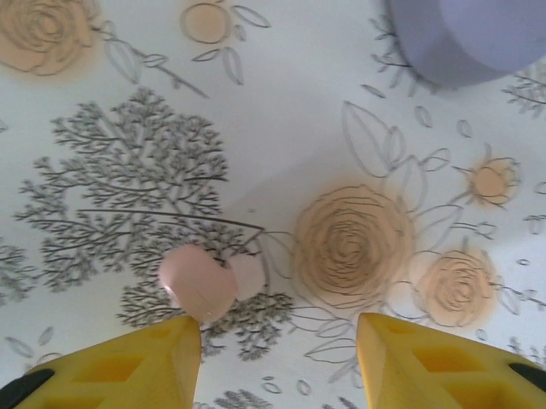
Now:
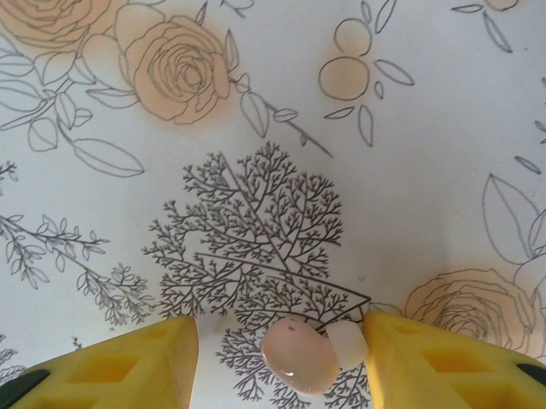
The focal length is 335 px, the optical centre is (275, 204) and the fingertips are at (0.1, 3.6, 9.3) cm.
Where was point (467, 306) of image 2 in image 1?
[349, 221]
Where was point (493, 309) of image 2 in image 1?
[370, 221]
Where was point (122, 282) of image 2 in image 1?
out of view
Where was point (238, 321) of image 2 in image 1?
[135, 275]
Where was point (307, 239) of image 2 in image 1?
[194, 179]
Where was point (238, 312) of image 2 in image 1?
[134, 265]
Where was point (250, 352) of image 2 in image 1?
[154, 306]
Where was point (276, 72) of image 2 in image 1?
[139, 19]
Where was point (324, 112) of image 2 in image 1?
[192, 56]
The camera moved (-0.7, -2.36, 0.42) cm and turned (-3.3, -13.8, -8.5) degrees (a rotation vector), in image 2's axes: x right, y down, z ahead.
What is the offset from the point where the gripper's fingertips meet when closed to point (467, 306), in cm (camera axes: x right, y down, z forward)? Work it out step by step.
Match in image 1: (349, 221)
Lens distortion: small
Corrected for the turn = (349, 221) rotated by (3.3, 13.8, 8.5) degrees = (437, 220)
Parallax in y = 220 - 306 = -86 px
Pixels from centre = 220 - 204 = 16 px
Depth = (focal length * move down - pixels from centre * move ahead) / parallax = (335 * (-2.36) - 16 * 0.42) / (-86) = (-790.6 - 6.72) / (-86) = -797.32 / (-86) = 9.3 cm
Right of the camera = (x - centre x) * depth / focal length = (467 - 275) * 9.3 / 335 = 5.3 cm
Down from the camera = (y - centre y) * depth / focal length = (306 - 204) * 9.3 / 335 = 2.8 cm
Offset = (right, down, depth) - fingertips = (5.3, 2.8, 9.3) - (0.1, 3.6, 9.3) = (5.2, -0.8, 0.0) cm
If I closed now, would that point be between the fingertips? no
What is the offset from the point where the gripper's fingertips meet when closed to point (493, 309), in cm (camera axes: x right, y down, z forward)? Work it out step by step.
Match in image 1: (370, 221)
Lens distortion: small
Corrected for the turn = (370, 221) rotated by (3.3, 13.8, 8.5) degrees = (462, 224)
Parallax in y = 224 - 309 = -85 px
Pixels from centre = 224 - 204 = 20 px
Depth = (focal length * move down - pixels from centre * move ahead) / parallax = (335 * (-2.36) - 20 * 0.42) / (-85) = (-790.6 - 8.4) / (-85) = -799 / (-85) = 9.4 cm
Right of the camera = (x - centre x) * depth / focal length = (493 - 275) * 9.4 / 335 = 6.1 cm
Down from the camera = (y - centre y) * depth / focal length = (309 - 204) * 9.4 / 335 = 2.9 cm
Offset = (right, down, depth) - fingertips = (6.1, 2.9, 9.4) - (0.1, 3.6, 9.3) = (6.0, -0.7, 0.1) cm
If I closed now, would that point be between the fingertips? no
